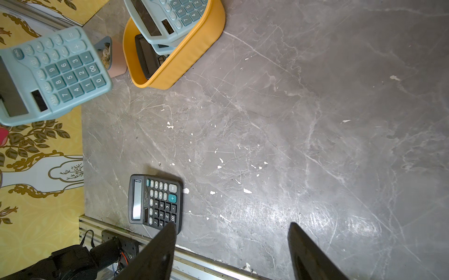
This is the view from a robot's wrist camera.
Is the gripper currently to the right of the black calculator at (155, 194), so that it must move left? Yes or no?

yes

How far are the tips of the gripper jaws from the light-blue calculator at (53, 74)? Measure in centimeters.

35.5

how much further does the gripper need to advance to be level with the black calculator at (155, 194)
Measure in centimeters.

22.7

